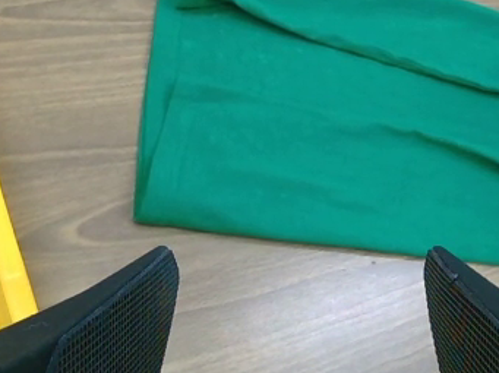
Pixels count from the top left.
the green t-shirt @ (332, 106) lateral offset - 0.6 inches right
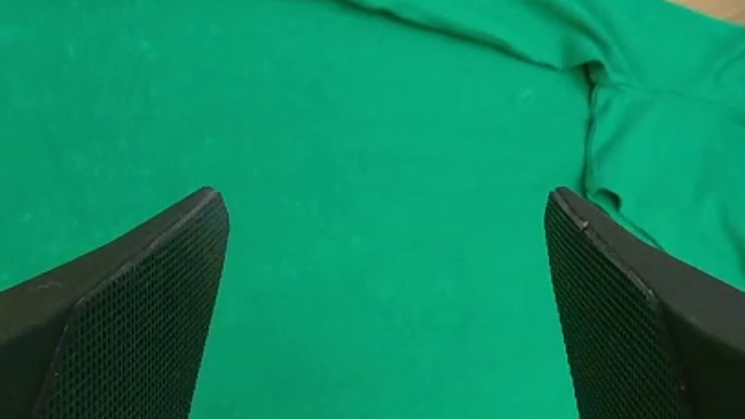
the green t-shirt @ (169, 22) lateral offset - 4.3 inches left
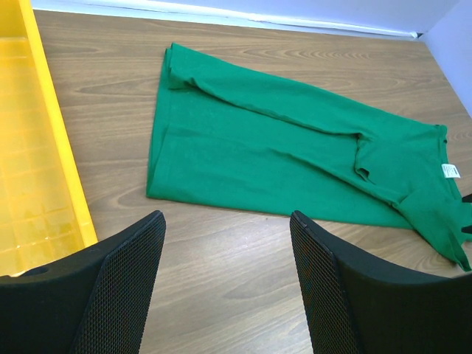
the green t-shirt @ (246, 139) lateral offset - 0.8 inches right
